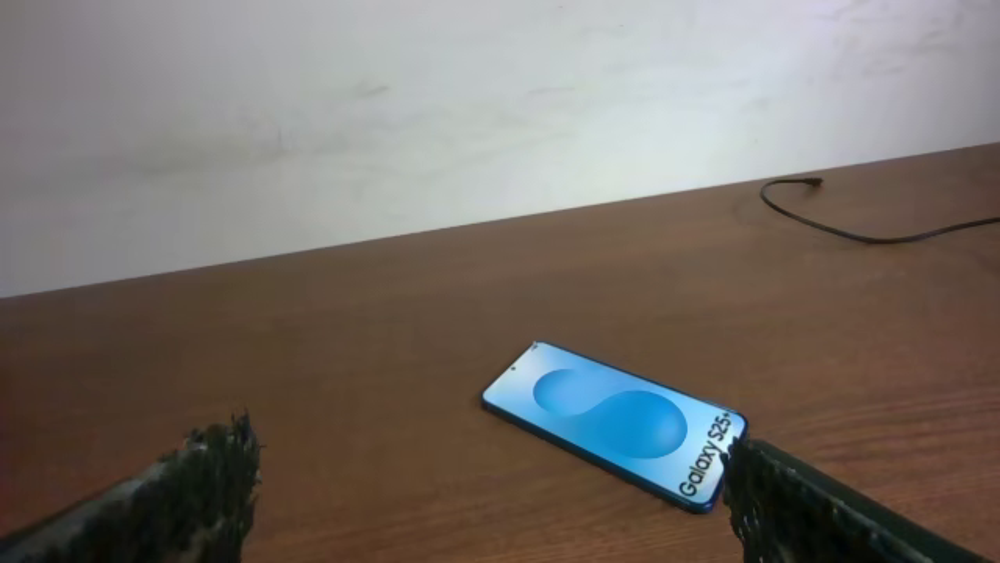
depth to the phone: 12.4 inches
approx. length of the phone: 6.1 inches
